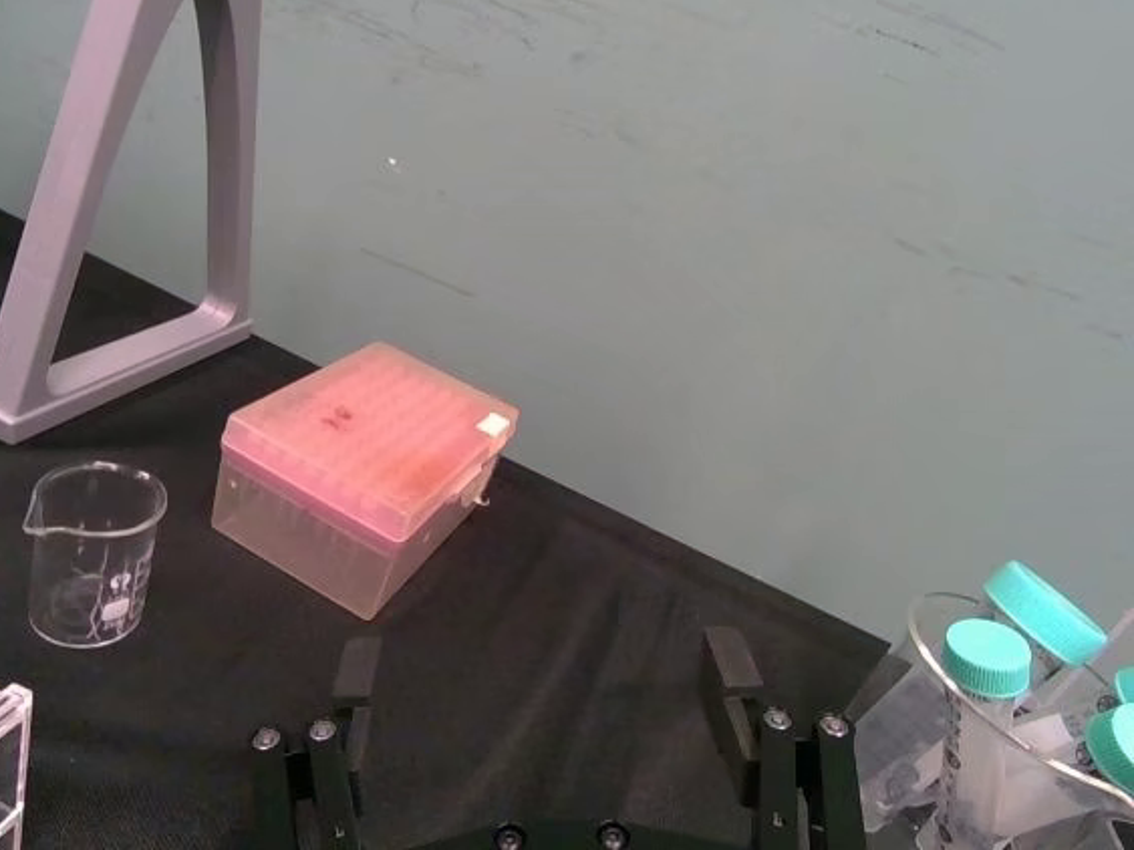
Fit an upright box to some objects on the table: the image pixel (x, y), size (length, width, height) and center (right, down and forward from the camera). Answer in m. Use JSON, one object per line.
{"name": "small glass beaker", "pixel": [91, 524], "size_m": [0.037, 0.036, 0.050], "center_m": [-0.153, 0.043, 0.246]}

